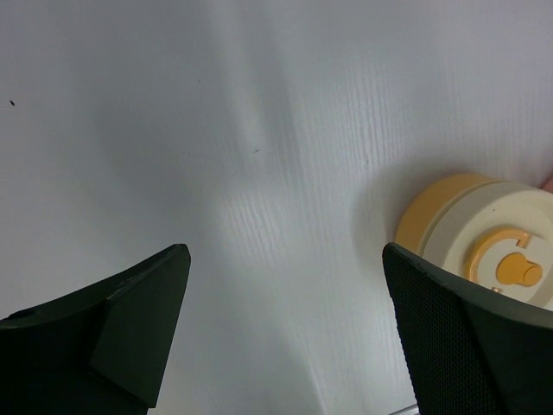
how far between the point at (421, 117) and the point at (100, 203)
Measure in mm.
242
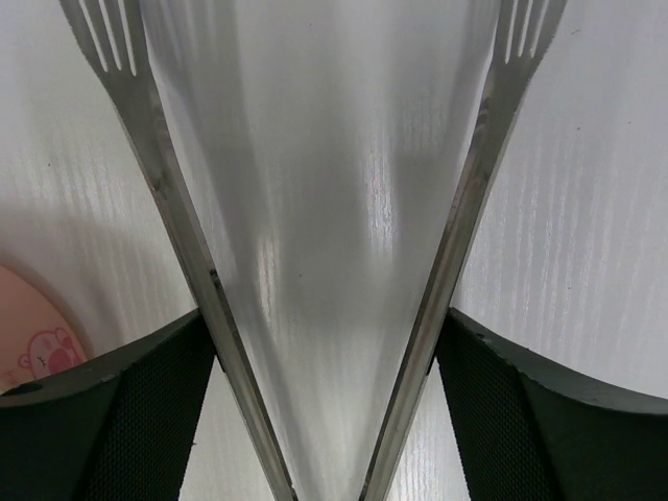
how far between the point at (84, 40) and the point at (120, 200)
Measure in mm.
49
